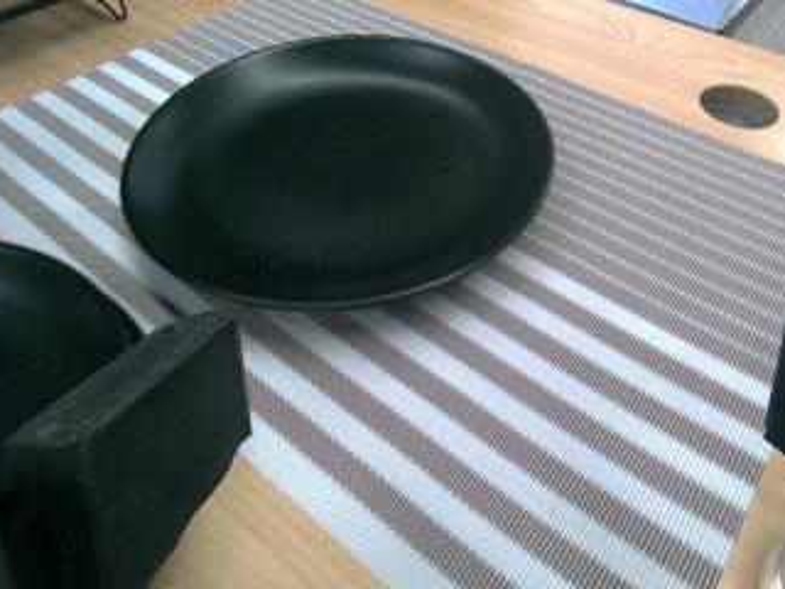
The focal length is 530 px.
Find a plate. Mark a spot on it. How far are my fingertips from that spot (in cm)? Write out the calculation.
Where the fingertips would meet: pixel (499, 334), depth ~ 11.2 cm
Plate: pixel (337, 170), depth ~ 28.6 cm
Ahead = object depth - fingertip depth = 28.6 - 11.2 = 17.4 cm
Right of the fingertips ~ -7.3 cm
Down from the fingertips ~ -7.5 cm
Total distance = sqrt(ahead**2 + right**2 + down**2) = sqrt(17.4**2 + (-7.3)**2 + (-7.5)**2) = 20.3 cm
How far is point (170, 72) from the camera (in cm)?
35.6
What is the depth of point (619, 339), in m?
0.233
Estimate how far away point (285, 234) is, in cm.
25.7
